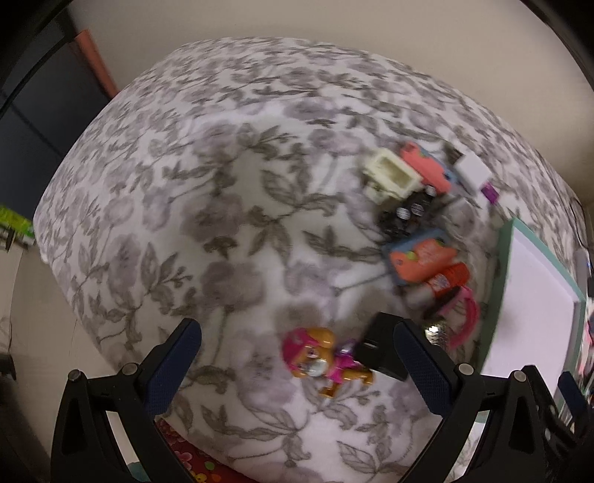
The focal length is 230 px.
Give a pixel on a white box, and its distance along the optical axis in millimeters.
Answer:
(472, 169), 199 millimeters

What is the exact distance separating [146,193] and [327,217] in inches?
9.01

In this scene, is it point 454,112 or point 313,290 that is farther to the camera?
point 454,112

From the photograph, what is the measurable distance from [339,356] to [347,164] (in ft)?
0.635

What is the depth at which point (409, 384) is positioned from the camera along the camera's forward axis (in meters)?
0.168

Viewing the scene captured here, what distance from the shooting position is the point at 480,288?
188 mm

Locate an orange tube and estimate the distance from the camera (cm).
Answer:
(447, 279), 17.6 cm

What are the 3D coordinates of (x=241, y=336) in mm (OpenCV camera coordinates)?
(-49, 72, 189)

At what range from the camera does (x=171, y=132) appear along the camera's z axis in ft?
0.890

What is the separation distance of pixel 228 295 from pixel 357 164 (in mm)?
193

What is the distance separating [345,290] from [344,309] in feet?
0.054

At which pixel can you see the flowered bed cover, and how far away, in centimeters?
(230, 208), 22.6 centimeters

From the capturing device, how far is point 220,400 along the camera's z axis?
0.565 feet

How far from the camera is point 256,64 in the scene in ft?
1.047

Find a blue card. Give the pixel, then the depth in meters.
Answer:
(420, 260), 0.180 meters

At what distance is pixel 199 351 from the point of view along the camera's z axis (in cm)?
18.6

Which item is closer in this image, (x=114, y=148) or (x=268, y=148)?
(x=268, y=148)

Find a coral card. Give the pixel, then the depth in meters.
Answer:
(423, 164), 0.210 meters

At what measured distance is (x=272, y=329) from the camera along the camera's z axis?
0.190 meters

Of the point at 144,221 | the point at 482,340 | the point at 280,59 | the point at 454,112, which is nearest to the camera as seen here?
the point at 482,340

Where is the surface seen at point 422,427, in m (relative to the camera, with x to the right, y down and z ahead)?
(0.125, 0.171, 0.151)

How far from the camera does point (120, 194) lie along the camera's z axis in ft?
0.807
